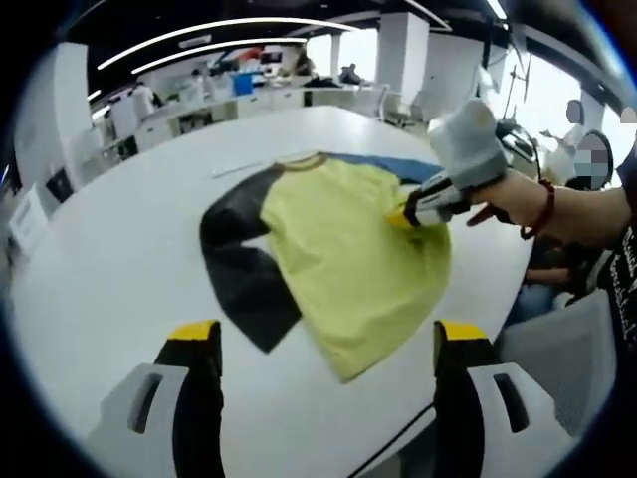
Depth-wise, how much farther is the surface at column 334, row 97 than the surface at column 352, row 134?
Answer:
73.5 inches
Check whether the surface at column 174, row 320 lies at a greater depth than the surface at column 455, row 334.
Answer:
yes
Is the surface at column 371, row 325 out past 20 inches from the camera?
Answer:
no
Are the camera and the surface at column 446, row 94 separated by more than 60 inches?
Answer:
yes
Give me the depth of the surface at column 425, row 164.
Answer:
20.4 inches
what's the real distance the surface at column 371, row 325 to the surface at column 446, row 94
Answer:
201.2 inches
